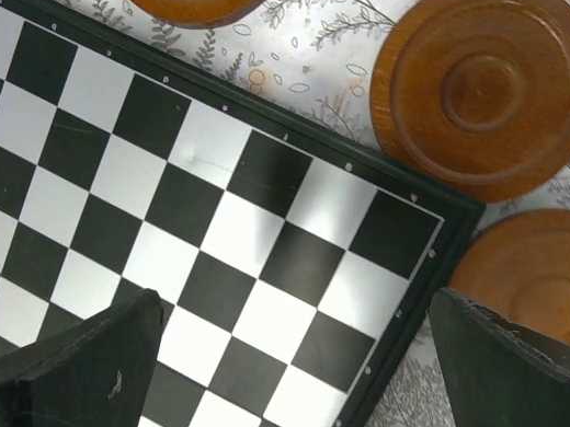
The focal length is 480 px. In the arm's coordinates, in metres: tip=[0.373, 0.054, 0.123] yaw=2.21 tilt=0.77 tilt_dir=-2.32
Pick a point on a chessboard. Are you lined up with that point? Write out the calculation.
Chessboard: pixel (158, 214)
Spot straight below the gripper: (331, 253)
Error right in the image ≈ -0.094 m
Error up in the image ≈ 0.020 m
Image right, in the arm's axes = (cos(yaw), sin(yaw)) = (cos(2.21), sin(2.21)) = (-0.597, 0.803)
Image up, in the arm's axes = (-sin(yaw), cos(yaw)) = (-0.803, -0.597)
Move = error right × image right + error up × image up = -0.094 × (-0.597, 0.803) + 0.020 × (-0.803, -0.597) = (0.040, -0.087) m
Goal = tip + move = (0.373, 0.054) + (0.040, -0.087) = (0.413, -0.033) m
Distance to move = √(0.040² + (-0.087)²) = 0.096 m
Lined up (within 0.02 m)? 0.096 ≥ 0.02, so no
